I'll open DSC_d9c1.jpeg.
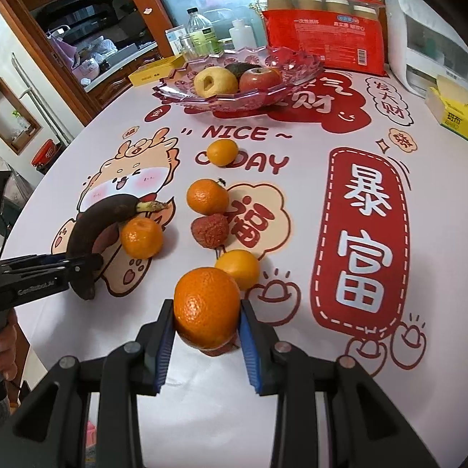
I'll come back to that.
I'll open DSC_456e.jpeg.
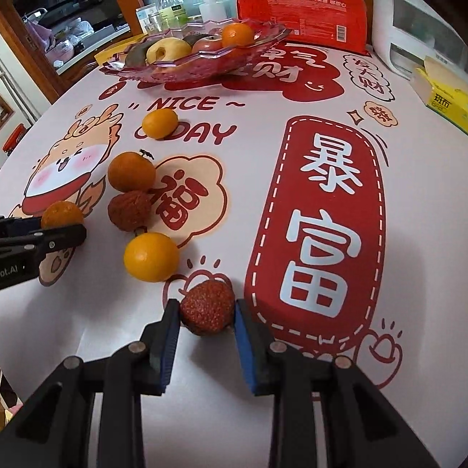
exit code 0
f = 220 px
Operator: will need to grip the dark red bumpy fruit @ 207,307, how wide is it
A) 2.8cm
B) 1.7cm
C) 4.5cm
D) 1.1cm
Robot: A) 2.8cm
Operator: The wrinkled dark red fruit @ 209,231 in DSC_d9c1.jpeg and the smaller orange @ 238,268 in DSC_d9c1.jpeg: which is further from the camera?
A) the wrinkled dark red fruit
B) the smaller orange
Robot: A) the wrinkled dark red fruit
